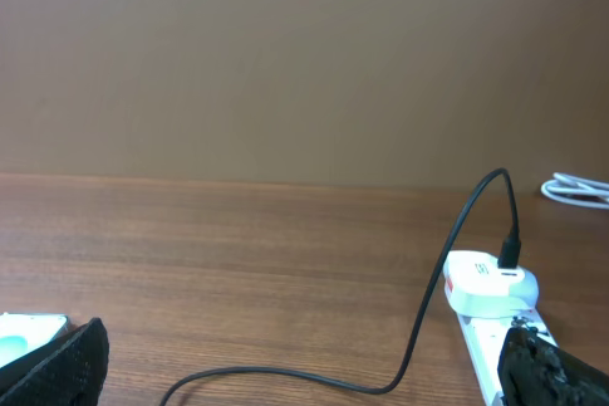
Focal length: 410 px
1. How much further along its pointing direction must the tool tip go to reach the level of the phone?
~0.186 meters.
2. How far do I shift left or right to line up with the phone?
Left 0.242 meters.
